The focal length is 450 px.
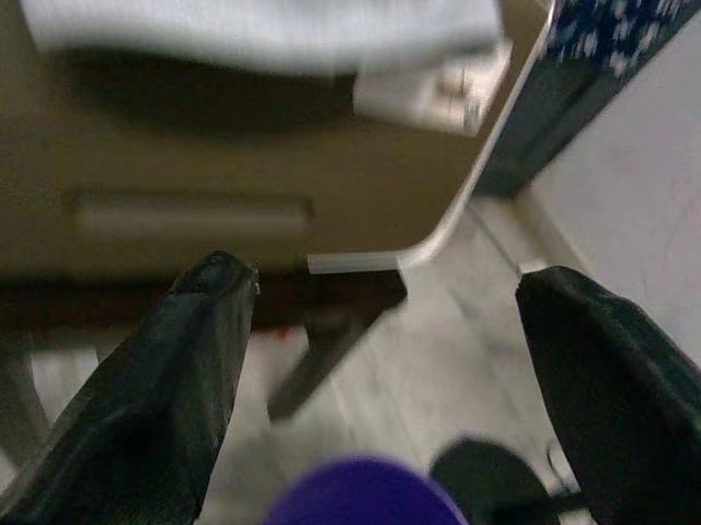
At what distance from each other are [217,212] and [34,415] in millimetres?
386

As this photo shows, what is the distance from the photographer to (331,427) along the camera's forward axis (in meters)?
0.828

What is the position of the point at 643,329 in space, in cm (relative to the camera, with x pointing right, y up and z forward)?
(4.7, -1.1, 7.1)

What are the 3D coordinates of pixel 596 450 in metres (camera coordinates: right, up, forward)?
(0.041, -0.032, 0.074)

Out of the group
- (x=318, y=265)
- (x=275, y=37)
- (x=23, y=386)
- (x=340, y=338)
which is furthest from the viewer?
(x=340, y=338)

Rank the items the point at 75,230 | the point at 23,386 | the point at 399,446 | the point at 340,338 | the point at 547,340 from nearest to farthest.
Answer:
the point at 547,340
the point at 75,230
the point at 23,386
the point at 340,338
the point at 399,446

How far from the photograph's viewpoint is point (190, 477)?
0.227ft

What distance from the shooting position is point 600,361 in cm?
7.2

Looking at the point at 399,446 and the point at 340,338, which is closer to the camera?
the point at 340,338

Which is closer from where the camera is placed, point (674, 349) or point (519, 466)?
point (674, 349)

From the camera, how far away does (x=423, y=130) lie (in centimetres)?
26.1

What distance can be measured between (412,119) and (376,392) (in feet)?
2.410

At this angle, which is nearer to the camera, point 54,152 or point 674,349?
point 674,349

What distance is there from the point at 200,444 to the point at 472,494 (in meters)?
0.913

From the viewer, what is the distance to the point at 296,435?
799 millimetres

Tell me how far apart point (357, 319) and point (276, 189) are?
27.1 centimetres

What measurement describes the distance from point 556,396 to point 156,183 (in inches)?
8.10

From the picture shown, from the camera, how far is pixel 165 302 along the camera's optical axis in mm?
75

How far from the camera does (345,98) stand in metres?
0.218

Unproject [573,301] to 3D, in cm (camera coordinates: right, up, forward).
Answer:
(4.1, -0.8, 8.1)

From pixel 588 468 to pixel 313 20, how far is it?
0.172 m

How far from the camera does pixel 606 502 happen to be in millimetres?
73

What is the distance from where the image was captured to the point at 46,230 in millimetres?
229
